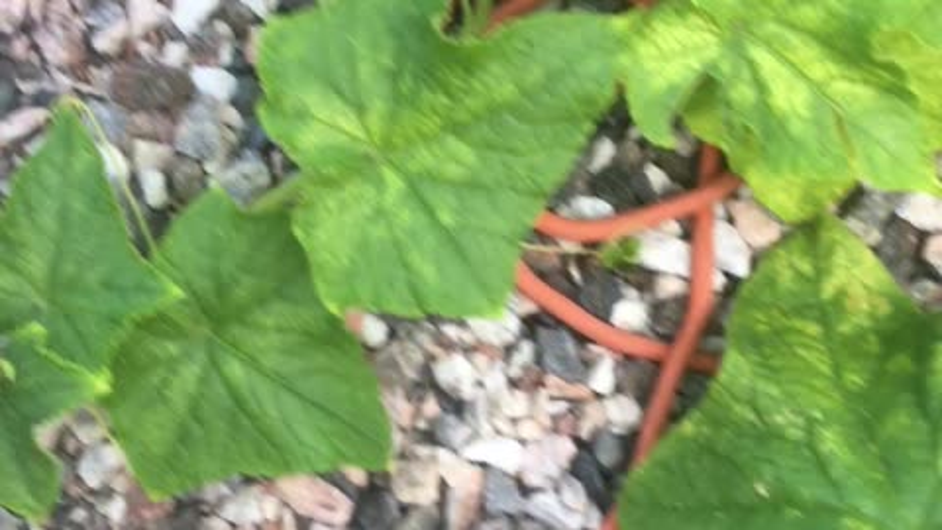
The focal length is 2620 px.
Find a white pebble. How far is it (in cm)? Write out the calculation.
Location: (495, 454)
Edges: (462, 450), (523, 458)
Size in pixels = sqrt((523 - 462)^2 + (458 - 450)^2) = 62 px
Real size: about 2.4 cm
Distance from the camera = focal length * real size / size in pixels = 2620 * 2.4 / 62 = 101.4 cm
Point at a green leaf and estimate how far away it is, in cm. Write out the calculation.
Location: (240, 364)
Edges: (197, 203), (271, 474)
Size in pixels = sqrt((271 - 197)^2 + (474 - 203)^2) = 281 px
Real size: about 10.6 cm
Distance from the camera = focal length * real size / size in pixels = 2620 * 10.6 / 281 = 98.8 cm
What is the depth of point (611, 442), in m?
1.031
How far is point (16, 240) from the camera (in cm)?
96.8
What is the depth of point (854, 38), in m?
0.977
